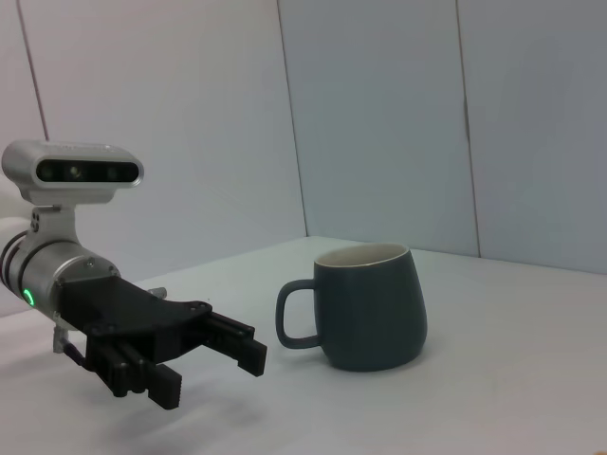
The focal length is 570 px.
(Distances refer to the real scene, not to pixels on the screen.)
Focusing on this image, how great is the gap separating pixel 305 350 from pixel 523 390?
0.199m

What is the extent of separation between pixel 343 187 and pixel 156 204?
30.2cm

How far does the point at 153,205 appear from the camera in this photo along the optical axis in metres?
0.899

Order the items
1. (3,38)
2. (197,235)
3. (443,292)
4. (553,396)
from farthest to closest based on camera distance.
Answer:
(197,235) → (3,38) → (443,292) → (553,396)

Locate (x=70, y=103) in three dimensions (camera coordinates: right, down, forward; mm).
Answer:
(-338, -177, 820)

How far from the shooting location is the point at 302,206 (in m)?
1.055

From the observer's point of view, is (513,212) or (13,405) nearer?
(13,405)

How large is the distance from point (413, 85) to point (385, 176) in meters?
0.146

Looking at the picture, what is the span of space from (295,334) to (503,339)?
0.198m

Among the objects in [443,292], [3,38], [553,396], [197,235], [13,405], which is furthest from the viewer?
[197,235]

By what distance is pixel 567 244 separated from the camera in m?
0.649

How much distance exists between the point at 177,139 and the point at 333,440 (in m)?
0.642

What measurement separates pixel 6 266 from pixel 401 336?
31.9 centimetres

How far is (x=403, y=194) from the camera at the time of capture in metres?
0.840

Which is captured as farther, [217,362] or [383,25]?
[383,25]

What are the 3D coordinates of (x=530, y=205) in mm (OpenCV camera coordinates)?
(258, -28, 675)

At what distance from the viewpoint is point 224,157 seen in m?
0.957

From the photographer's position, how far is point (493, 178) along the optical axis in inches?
27.84

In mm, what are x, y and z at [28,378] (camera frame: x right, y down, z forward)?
(-273, 146, 563)

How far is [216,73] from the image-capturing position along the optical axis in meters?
0.934

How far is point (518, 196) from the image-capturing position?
0.685 m

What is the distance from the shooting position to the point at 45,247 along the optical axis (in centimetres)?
45.4

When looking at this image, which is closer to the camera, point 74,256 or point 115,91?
point 74,256
